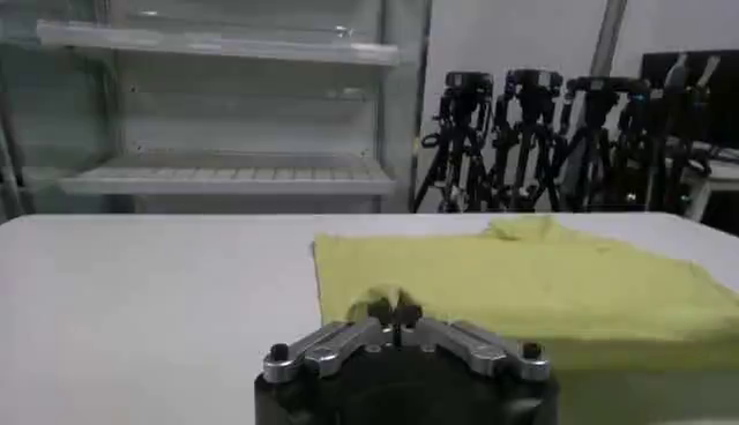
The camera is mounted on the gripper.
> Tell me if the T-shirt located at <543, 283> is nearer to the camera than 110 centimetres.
Yes
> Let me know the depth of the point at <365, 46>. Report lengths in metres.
About 1.036 metres
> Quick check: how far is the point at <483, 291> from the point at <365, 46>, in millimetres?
About 829 millimetres
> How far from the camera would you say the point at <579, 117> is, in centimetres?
About 150.0 centimetres
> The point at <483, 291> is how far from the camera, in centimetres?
About 43.2 centimetres
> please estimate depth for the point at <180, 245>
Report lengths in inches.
About 20.3 inches
